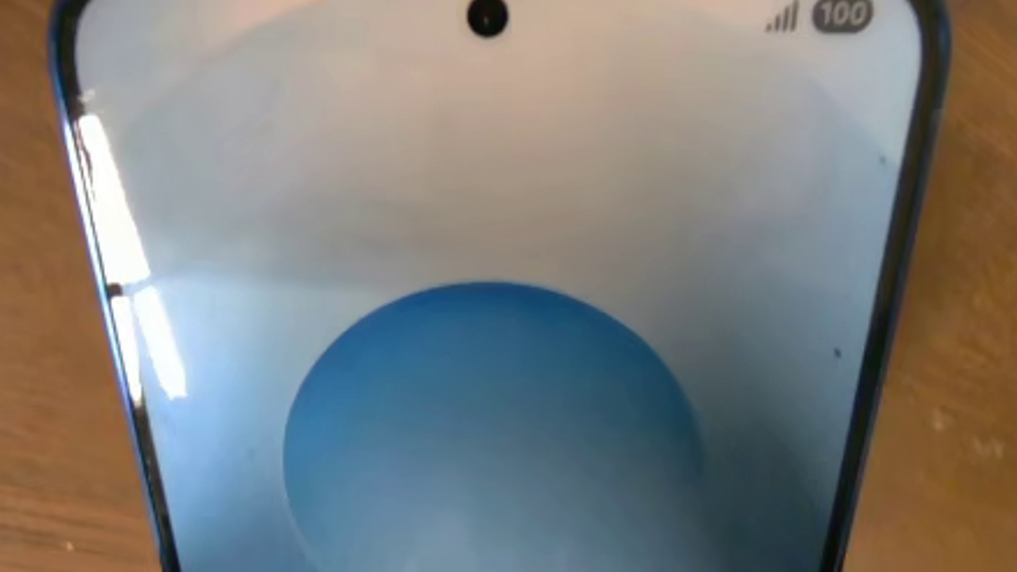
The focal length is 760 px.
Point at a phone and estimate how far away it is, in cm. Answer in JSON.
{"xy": [499, 204], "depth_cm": 6.8}
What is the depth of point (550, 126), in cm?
6.5
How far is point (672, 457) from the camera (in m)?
0.077
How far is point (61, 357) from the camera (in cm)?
22.4
